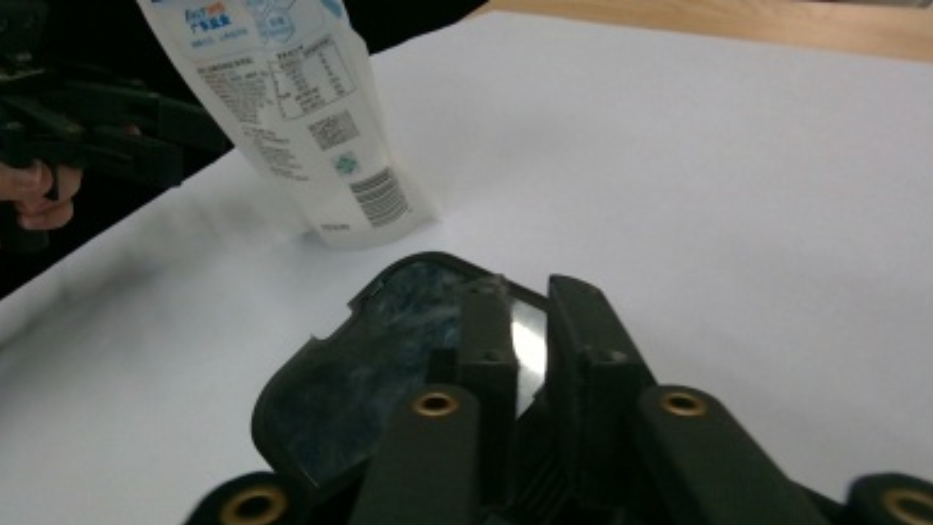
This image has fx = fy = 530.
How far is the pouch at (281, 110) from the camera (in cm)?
25.3
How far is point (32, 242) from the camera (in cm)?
32.4
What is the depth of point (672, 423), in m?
0.067
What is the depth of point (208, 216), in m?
0.400
